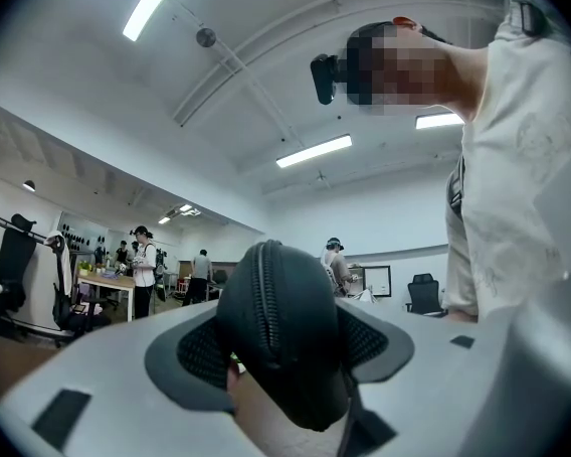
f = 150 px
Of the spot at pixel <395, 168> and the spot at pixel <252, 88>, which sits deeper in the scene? The spot at pixel <395, 168>.
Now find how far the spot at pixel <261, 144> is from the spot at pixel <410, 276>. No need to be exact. 3.8 meters.
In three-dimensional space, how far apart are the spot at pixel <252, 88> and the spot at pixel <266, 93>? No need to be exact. 0.3 meters.
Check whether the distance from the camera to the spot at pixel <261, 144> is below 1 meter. No.
